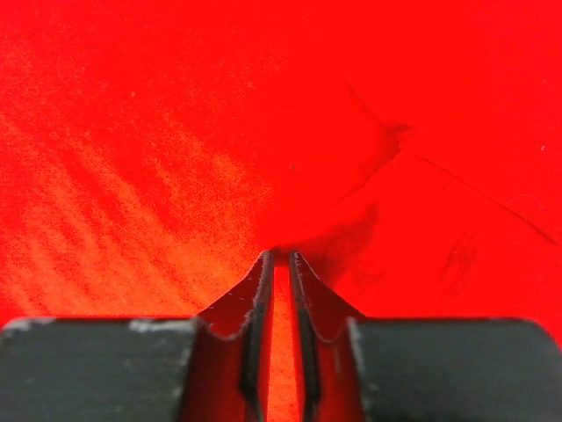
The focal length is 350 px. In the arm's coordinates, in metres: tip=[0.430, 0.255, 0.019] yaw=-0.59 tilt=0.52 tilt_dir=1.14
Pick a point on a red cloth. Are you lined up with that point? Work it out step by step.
Red cloth: pixel (379, 136)
Going straight down, the gripper lands at: (281, 253)
Offset right in the image: about 0.038 m
Offset up in the image: about 0.053 m
Image right, in the arm's axes = (cos(yaw), sin(yaw)) = (cos(-0.59), sin(-0.59)) = (0.831, -0.556)
Image up, in the arm's axes = (-sin(yaw), cos(yaw)) = (0.556, 0.831)
Move = offset right * image right + offset up * image up = 0.038 * (0.831, -0.556) + 0.053 * (0.556, 0.831) = (0.061, 0.023) m
Target = tip + move = (0.430, 0.255) + (0.061, 0.023) = (0.491, 0.278) m
Length of the move = sqrt(0.061^2 + 0.023^2) = 0.065 m
Lined up (within 0.02 m)? 0.065 >= 0.02, so no
